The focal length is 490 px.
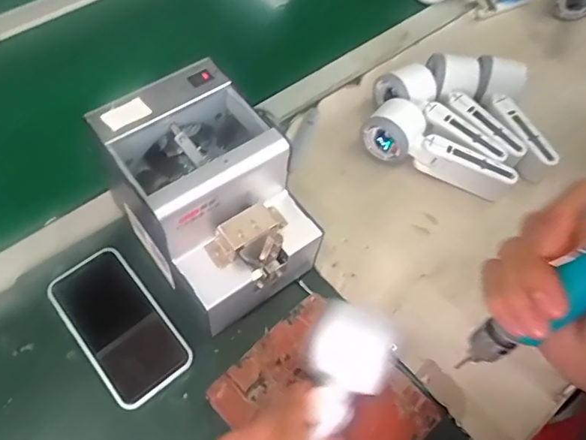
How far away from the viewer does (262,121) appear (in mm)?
410

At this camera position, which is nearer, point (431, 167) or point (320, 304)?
point (320, 304)

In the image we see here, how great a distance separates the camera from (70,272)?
1.516 feet

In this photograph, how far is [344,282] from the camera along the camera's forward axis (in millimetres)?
496

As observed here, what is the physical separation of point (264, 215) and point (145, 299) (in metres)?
0.148

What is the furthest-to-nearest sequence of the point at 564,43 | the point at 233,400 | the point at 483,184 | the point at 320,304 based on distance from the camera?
the point at 564,43, the point at 483,184, the point at 320,304, the point at 233,400

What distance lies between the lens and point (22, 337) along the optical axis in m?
0.440

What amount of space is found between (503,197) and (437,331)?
184mm

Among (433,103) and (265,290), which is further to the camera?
(433,103)

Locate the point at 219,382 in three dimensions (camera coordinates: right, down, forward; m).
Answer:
(-0.060, 0.133, 0.400)

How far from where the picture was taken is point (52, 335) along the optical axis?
0.439m

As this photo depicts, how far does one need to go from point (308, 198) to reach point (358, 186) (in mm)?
65

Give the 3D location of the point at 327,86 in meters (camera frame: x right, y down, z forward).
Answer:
(0.045, -0.176, 0.653)

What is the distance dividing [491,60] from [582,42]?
0.232 metres

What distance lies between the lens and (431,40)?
27.40 inches

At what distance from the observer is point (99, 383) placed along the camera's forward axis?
1.380 feet

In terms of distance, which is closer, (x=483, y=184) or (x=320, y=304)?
(x=320, y=304)

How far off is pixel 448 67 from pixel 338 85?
0.132m

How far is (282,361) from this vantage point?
412 mm

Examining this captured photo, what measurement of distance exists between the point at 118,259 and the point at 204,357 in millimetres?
127

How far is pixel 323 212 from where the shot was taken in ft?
1.752

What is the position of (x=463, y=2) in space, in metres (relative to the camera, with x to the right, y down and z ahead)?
(0.252, -0.322, 0.742)

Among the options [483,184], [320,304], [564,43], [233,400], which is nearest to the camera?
[233,400]
